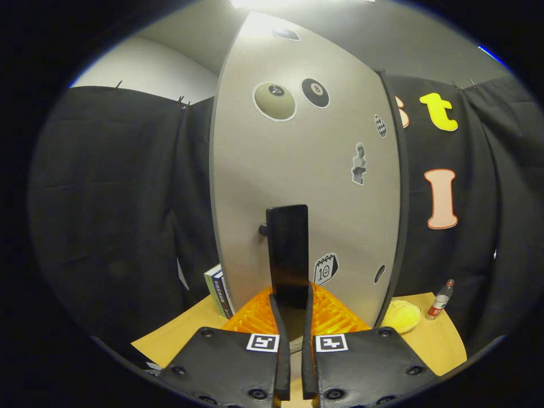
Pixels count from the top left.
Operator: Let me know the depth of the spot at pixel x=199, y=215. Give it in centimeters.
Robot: 90.8 cm from the camera.
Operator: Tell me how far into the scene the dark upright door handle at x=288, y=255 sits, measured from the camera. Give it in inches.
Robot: 4.8 in or so.
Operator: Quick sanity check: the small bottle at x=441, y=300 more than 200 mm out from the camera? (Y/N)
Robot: Y
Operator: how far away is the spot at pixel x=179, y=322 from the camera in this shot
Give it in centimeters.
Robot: Somewhere near 57.5 cm.
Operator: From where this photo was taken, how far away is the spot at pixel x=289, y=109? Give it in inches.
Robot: Roughly 5.7 in.
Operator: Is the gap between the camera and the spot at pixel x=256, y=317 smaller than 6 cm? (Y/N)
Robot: N
